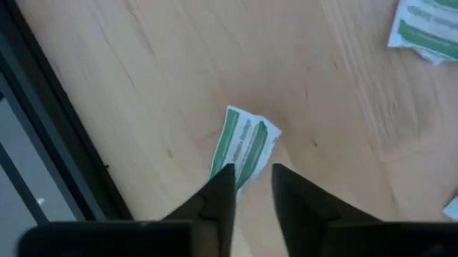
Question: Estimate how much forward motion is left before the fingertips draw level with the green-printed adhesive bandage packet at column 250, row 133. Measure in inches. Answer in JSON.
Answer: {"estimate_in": 1.1}

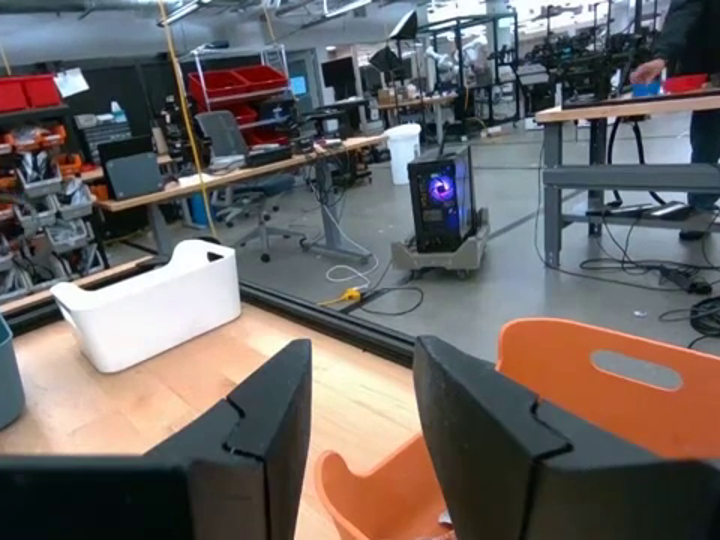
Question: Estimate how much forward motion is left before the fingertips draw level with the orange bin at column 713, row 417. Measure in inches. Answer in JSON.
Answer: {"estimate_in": 4.5}

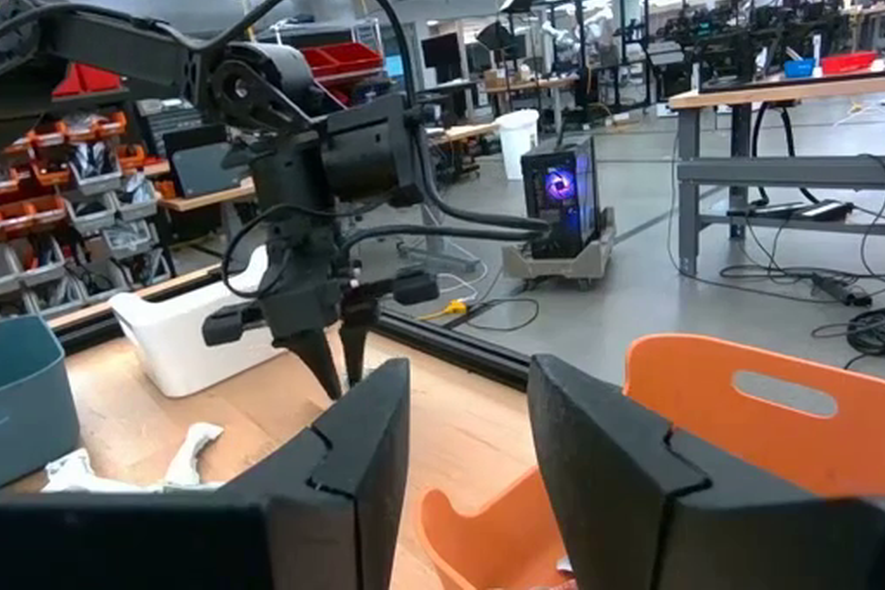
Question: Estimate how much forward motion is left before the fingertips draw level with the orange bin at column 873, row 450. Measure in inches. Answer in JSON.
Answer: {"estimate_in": 4.2}

